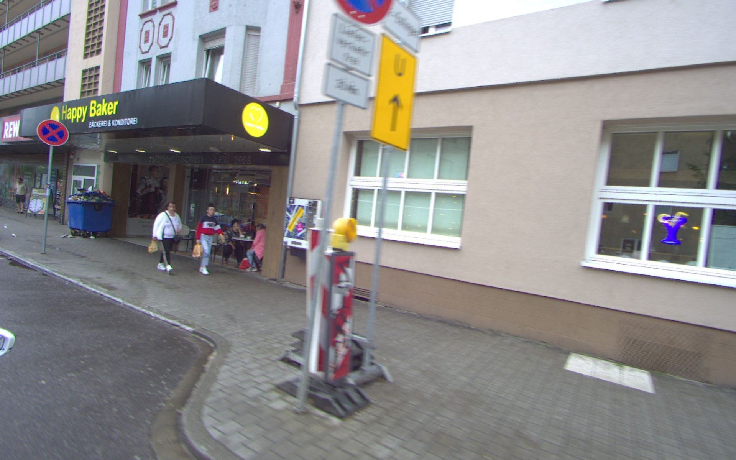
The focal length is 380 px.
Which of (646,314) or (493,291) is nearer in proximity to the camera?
(646,314)

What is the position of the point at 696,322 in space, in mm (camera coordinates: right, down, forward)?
(4143, 998, 4790)

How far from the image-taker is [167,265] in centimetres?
839

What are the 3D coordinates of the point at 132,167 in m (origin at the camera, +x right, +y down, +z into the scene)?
(-8.85, -2.61, 14.14)

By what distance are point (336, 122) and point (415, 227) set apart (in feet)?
16.0

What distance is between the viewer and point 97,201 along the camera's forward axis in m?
12.8

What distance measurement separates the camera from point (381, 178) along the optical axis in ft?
25.5

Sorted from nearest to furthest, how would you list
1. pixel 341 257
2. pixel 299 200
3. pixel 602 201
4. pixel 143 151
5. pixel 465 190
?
pixel 341 257 → pixel 602 201 → pixel 465 190 → pixel 299 200 → pixel 143 151

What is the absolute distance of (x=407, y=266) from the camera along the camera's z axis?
7.01 metres

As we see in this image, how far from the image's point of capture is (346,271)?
3133mm

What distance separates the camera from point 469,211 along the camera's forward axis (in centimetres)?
638

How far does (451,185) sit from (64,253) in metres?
9.80

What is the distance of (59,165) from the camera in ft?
61.6

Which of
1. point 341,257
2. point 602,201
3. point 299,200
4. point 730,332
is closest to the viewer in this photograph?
point 341,257

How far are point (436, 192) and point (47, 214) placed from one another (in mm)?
19462

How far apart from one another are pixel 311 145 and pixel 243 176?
12.4 ft

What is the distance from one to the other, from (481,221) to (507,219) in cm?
42

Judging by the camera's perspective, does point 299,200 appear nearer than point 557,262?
No

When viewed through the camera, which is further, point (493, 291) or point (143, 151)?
point (143, 151)

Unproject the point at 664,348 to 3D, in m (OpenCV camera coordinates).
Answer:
(3.93, 1.39, 5.04)

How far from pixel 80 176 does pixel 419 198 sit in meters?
16.1

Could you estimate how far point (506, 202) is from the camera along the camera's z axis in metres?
6.08

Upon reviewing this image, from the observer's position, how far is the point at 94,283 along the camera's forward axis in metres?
6.96
